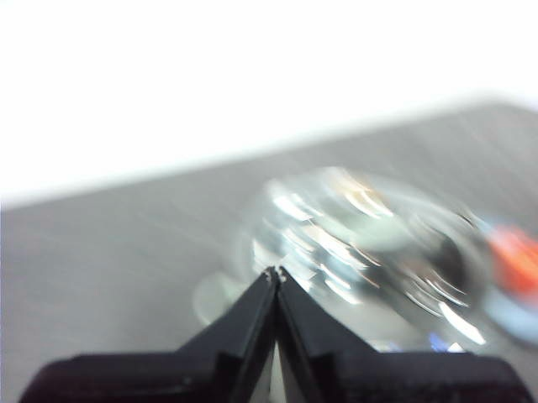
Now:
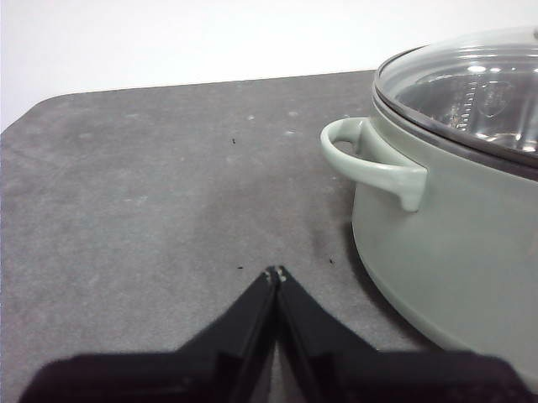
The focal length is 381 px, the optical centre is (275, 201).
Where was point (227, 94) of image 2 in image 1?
[135, 197]
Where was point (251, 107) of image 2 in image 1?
[159, 211]
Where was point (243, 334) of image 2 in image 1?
on the gripper
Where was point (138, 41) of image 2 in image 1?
[42, 159]
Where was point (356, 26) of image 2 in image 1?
[240, 123]
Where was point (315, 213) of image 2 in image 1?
hidden
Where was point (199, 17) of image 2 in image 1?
[100, 132]
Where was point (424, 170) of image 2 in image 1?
hidden
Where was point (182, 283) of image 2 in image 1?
out of view
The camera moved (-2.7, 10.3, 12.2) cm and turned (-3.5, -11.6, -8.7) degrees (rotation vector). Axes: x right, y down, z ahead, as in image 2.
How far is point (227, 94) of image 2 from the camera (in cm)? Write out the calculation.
Same point in image 1: (135, 197)
Lens distortion: small
Without the rotation = (135, 197) rotated by (3.5, 11.6, 8.7) degrees = (221, 160)
Parallax in y = 160 - 94 = 66 px
Pixels from centre = 160 - 201 = -41 px
Depth = (focal length * move down - pixels from centre * move ahead) / parallax = (381 * 10.3 - (-41) * 12.2) / 66 = (3924.3 - (-500.2)) / 66 = 4424.5 / 66 = 67.0 cm
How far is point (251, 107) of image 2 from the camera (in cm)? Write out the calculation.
Same point in image 1: (159, 211)
Lens distortion: small
Without the rotation = (159, 211) rotated by (3.5, 11.6, 8.7) degrees = (241, 177)
Parallax in y = 177 - 107 = 70 px
Pixels from centre = 177 - 201 = -24 px
Depth = (focal length * move down - pixels from centre * move ahead) / parallax = (381 * 10.3 - (-24) * 12.2) / 70 = (3924.3 - (-292.8)) / 70 = 4217.1 / 70 = 60.2 cm
